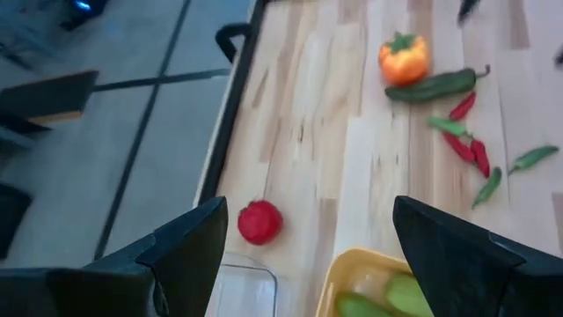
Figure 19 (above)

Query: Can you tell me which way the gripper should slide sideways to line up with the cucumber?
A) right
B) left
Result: A
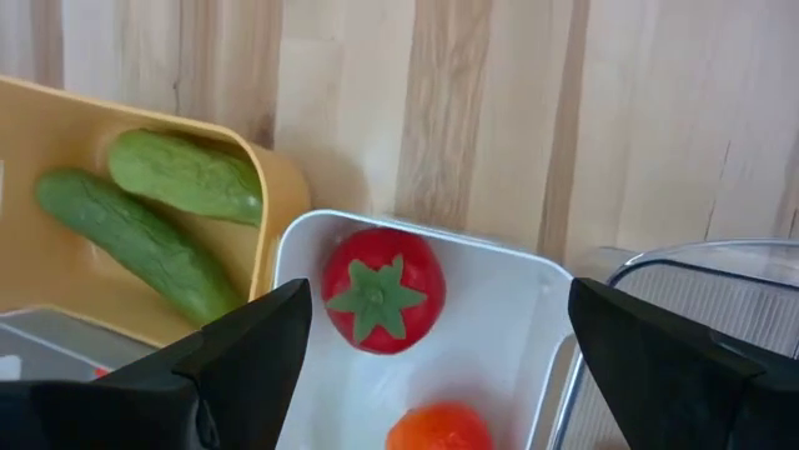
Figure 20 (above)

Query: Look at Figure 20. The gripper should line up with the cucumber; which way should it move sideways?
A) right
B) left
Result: B
